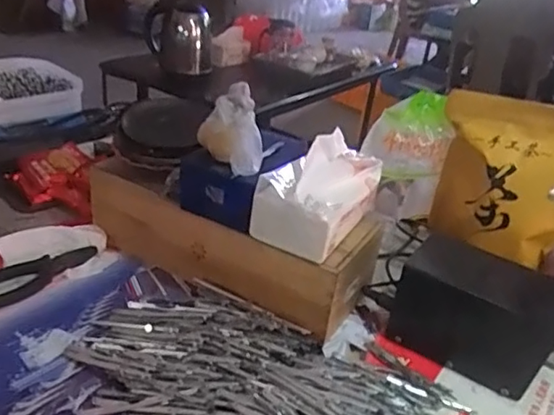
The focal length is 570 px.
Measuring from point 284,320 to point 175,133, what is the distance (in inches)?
12.26

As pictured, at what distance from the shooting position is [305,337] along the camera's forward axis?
606 mm

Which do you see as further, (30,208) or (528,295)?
(30,208)

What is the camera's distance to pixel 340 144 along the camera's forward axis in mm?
608

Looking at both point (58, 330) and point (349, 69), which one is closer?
point (58, 330)

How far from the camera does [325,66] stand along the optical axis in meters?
2.030

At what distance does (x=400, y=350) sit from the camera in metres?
0.615

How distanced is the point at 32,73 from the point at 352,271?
78.4 centimetres

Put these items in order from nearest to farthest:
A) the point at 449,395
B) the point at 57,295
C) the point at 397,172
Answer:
the point at 449,395, the point at 57,295, the point at 397,172

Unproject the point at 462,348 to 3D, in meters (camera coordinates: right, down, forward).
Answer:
(0.192, 0.145, 0.581)

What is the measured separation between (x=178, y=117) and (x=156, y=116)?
2.9 cm

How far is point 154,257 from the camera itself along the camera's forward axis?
701 mm

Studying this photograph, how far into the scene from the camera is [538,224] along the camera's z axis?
762 mm

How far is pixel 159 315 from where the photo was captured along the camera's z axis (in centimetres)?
60.5

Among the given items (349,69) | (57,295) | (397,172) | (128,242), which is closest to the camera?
(57,295)

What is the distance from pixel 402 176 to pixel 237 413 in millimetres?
504

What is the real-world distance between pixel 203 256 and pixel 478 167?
1.337ft

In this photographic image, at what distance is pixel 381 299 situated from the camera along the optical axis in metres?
0.626

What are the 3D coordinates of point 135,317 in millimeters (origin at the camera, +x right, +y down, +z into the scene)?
(-149, 116, 599)

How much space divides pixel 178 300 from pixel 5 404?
0.202 meters

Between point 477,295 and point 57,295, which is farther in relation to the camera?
point 57,295

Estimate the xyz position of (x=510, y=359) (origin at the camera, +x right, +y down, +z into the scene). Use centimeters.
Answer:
(23.1, 15.1, 55.7)

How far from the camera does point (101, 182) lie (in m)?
0.702
